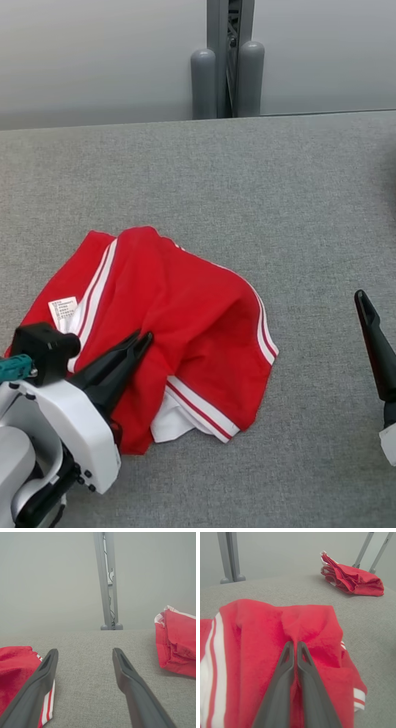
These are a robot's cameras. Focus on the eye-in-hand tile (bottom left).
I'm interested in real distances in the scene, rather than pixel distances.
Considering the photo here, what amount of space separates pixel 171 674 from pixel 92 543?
1.854ft

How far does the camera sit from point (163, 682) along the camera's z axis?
0.213 meters

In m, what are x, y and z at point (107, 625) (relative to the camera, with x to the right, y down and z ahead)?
(0.052, -0.026, 0.740)

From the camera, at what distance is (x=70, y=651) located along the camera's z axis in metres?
0.321

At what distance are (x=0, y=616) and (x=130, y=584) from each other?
804 mm

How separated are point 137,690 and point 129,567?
0.611 m

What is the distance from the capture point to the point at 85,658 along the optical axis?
0.943ft

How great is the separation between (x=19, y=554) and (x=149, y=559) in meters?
0.590

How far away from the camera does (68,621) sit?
2.482 feet

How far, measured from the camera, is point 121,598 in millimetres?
664

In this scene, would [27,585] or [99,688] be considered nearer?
[99,688]

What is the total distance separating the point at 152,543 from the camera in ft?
1.764

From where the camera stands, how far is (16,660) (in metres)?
0.211

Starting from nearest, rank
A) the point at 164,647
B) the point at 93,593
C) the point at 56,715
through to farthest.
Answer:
the point at 56,715, the point at 164,647, the point at 93,593

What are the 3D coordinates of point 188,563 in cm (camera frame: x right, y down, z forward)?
(35.0, -25.9, 55.3)

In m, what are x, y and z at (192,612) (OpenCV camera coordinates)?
(0.419, -0.078, 0.642)

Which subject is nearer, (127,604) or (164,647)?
(164,647)

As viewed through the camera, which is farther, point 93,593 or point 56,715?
point 93,593

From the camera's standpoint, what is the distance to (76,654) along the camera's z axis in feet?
1.001

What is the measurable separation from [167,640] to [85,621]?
0.540 meters

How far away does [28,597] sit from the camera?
718mm

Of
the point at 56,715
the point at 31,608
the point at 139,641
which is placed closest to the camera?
the point at 56,715

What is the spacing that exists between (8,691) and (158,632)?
0.264 m
